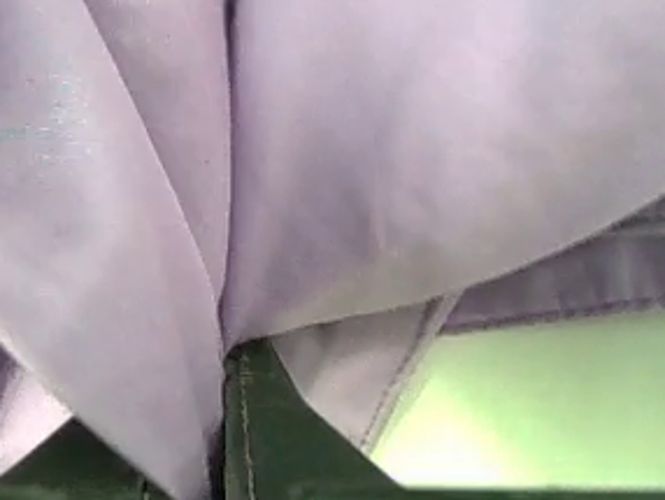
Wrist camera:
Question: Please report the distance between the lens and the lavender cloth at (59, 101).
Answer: Estimated at 4.4in.

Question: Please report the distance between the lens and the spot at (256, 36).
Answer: Estimated at 5.0in.

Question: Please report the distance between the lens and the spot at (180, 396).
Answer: Estimated at 4.0in.

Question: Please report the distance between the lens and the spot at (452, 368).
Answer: Estimated at 5.9in.

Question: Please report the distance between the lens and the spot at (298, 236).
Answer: Estimated at 5.0in.

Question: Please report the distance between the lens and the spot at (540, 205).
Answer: Estimated at 4.8in.

